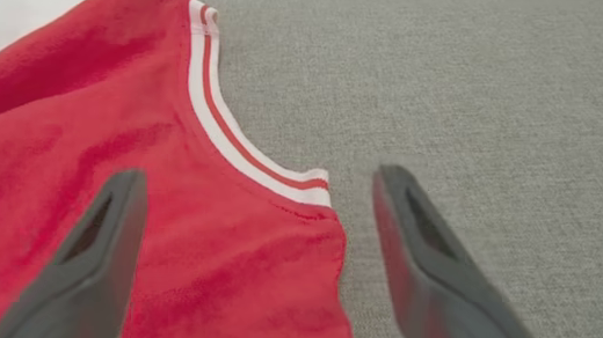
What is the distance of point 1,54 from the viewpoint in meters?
0.250

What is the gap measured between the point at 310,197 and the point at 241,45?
0.492ft

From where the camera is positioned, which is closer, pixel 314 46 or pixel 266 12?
pixel 314 46

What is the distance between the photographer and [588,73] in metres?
0.286

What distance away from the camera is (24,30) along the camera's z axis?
0.977 ft

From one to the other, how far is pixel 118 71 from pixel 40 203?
3.66 inches

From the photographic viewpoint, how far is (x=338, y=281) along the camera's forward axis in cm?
18.7

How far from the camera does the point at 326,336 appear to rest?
166 millimetres

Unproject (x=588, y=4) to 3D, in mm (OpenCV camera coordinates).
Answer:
(180, -104, 363)

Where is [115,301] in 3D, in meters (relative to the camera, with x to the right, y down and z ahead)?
(-0.029, 0.021, 0.088)

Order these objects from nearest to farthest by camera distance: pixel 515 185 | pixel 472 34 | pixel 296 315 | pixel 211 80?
pixel 296 315
pixel 515 185
pixel 211 80
pixel 472 34

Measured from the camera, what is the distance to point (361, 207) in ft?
0.695

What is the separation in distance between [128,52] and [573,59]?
228 millimetres

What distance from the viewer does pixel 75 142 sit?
22.7cm

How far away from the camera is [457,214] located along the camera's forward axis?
20.9 cm

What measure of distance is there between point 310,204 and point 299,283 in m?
0.029

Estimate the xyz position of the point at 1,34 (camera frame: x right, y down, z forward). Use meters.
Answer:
(-0.160, -0.072, 0.297)

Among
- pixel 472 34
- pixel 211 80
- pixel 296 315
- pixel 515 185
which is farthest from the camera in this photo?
pixel 472 34

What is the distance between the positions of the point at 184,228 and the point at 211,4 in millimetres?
233

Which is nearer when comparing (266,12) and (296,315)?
(296,315)

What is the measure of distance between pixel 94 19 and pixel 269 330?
7.36 inches

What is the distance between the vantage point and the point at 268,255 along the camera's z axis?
0.182m

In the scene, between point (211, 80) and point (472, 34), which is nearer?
point (211, 80)
